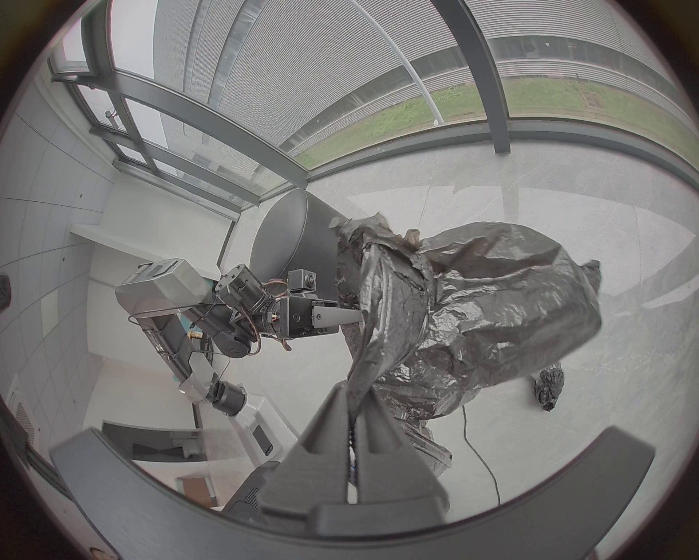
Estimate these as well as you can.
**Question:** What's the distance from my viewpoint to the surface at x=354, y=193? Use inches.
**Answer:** 40.8 in

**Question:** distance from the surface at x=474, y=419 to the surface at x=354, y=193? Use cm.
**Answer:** 115.8 cm

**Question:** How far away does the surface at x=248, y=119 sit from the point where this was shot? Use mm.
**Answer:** 930 mm

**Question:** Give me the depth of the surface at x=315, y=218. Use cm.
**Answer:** 42.6 cm

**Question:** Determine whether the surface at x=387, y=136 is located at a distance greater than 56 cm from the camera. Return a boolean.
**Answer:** true

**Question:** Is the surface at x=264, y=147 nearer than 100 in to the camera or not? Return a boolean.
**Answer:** true

